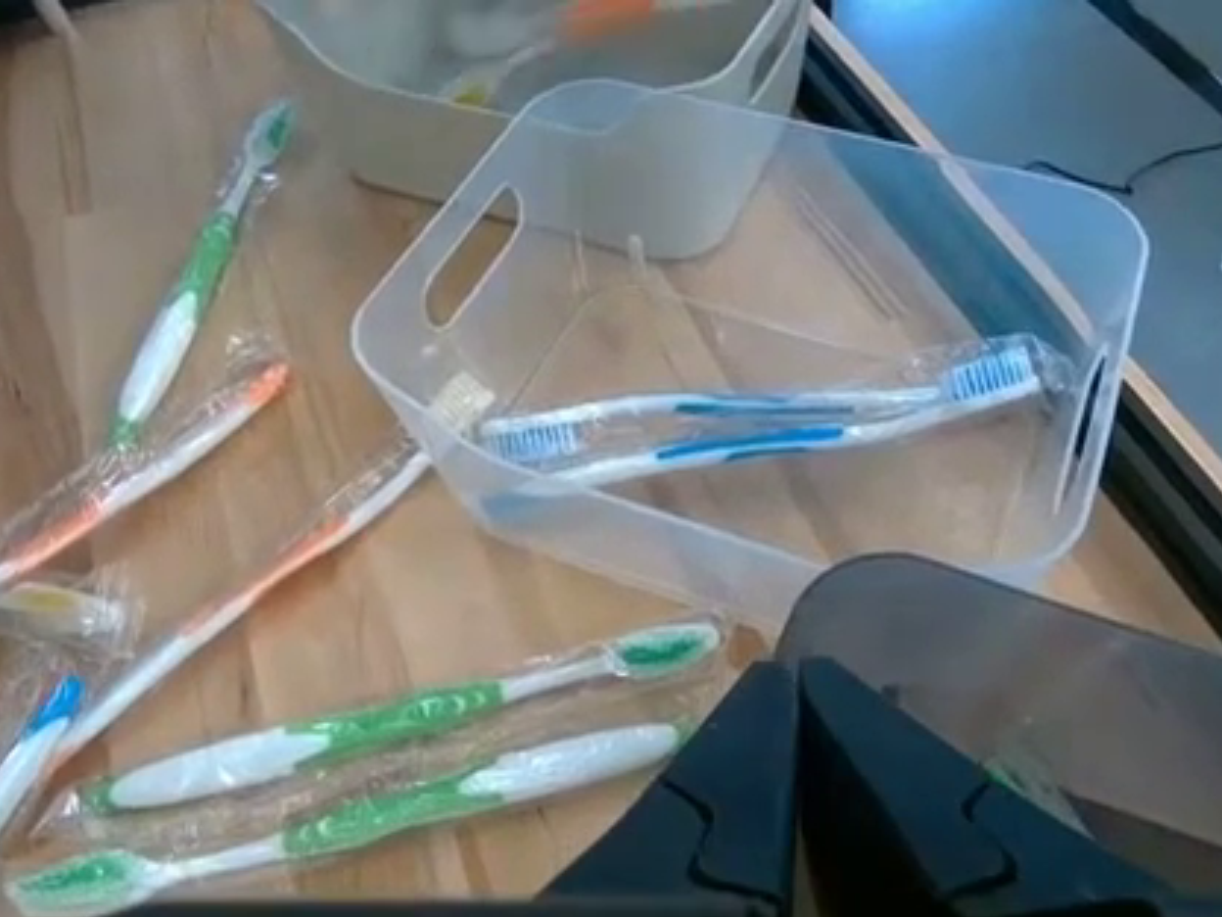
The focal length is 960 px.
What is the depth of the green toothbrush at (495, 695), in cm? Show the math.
Real size ≈ 18.5 cm
Edge pixels: (85, 804), (721, 636)
Size in the image = √((721 − 85)² + (804 − 636)²) = 658 px
Depth = focal length × real size ÷ size in the image = 960 × 18.5 ÷ 658 = 27.0 cm
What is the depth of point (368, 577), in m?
0.304
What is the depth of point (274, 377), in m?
0.349
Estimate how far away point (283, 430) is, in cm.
33.8
